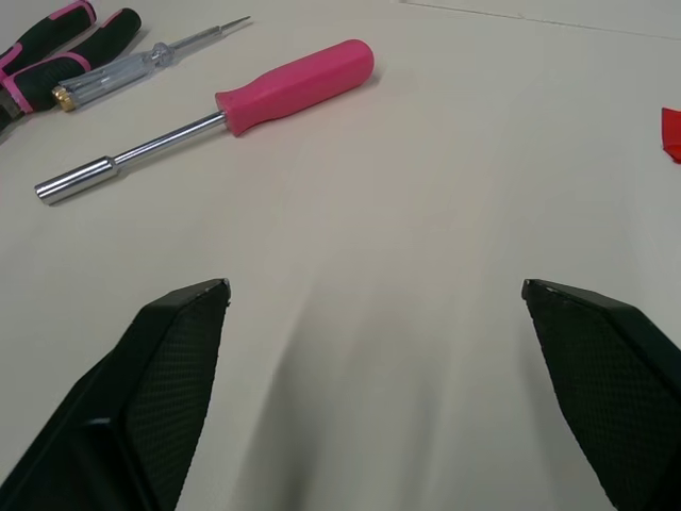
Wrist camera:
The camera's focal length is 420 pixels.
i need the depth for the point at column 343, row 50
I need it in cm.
about 21.2cm
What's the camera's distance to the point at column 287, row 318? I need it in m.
about 0.140m
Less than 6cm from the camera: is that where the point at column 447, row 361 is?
nope
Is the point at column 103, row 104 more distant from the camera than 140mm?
yep
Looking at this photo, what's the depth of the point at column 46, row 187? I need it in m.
about 0.177m
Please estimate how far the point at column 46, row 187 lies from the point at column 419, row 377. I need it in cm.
about 17.3cm
